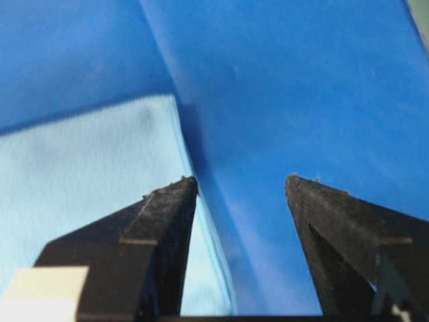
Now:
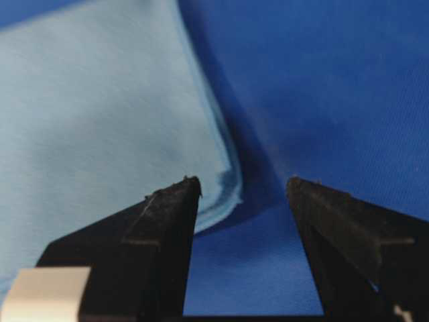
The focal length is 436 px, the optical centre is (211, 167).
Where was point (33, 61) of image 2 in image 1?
[34, 176]
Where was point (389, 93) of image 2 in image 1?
hidden
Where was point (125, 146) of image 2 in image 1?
hidden
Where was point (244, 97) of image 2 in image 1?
[240, 222]
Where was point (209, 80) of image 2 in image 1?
[208, 203]
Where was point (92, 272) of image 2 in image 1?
on the gripper
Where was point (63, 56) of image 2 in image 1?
[65, 172]
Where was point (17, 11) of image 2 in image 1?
[16, 117]
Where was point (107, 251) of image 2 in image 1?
on the gripper
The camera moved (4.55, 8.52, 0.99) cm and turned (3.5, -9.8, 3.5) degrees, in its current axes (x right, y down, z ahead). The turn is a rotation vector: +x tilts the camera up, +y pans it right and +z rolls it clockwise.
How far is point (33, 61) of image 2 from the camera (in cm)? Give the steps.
Match in image 1: (34, 176)
Lens distortion: small
Without the rotation = (34, 176) rotated by (-3.5, 9.8, -3.5) degrees = (117, 210)
Parallax in y = 210 - 61 = 149 px
Pixels from centre = 210 - 167 = 43 px
Depth = (focal length * move down - pixels from centre * move ahead) / parallax = (436 * 8.52 - 43 * 0.99) / 149 = (3714.72 - 42.57) / 149 = 3672.15 / 149 = 24.6 cm
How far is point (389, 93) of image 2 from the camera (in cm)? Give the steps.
Match in image 1: hidden, so can't triangulate
Estimated depth ≈ 24.2 cm
